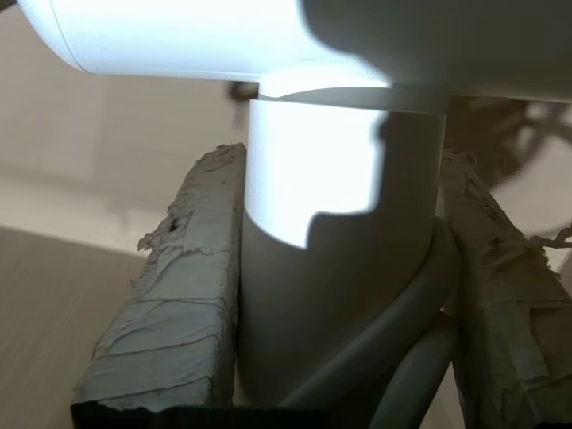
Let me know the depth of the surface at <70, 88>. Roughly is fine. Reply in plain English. I'd say 24 cm.
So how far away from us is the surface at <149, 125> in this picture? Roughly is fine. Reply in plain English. The depth is 24 cm.
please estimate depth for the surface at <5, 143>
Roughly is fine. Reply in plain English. 26 cm, roughly.
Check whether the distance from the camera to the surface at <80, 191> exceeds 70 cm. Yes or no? no
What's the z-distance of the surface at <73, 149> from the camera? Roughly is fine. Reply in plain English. The camera is 26 cm from the surface at <73, 149>.
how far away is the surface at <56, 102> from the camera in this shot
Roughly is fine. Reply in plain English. Estimated at 24 cm.
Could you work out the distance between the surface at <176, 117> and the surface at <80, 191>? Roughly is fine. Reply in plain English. ~7 cm
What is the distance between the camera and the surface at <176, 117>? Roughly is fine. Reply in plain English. I'd say 24 cm.
